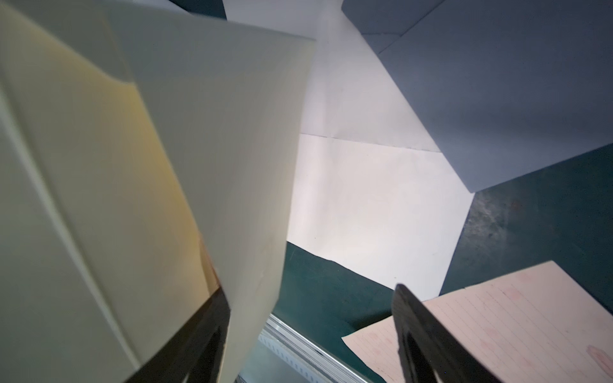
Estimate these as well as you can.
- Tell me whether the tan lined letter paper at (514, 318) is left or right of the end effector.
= right
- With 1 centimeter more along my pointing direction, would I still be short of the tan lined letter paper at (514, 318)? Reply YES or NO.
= YES
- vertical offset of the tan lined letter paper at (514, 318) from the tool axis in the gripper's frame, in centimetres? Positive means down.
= 5.9
